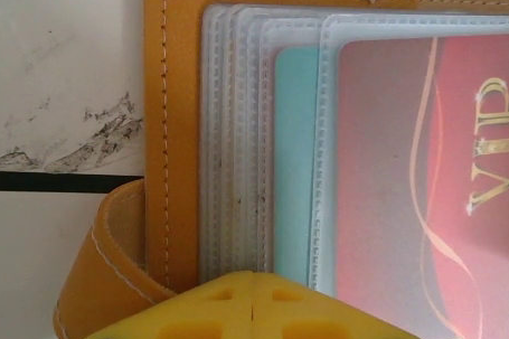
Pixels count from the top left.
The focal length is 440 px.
<question>side-to-side offset of the open card holder at pixel (176, 142) from fingertips
(in m) Answer in a sentence.</question>
<answer>It's 0.015 m left.</answer>
<question>side-to-side offset of the red VIP card at pixel (450, 198) from fingertips
(in m) Answer in a sentence.</question>
<answer>It's 0.041 m right.</answer>
<question>up or down in the cam view to aim at the open card holder at pixel (176, 142)
Tell me briefly.</question>
<answer>Direction: up.</answer>
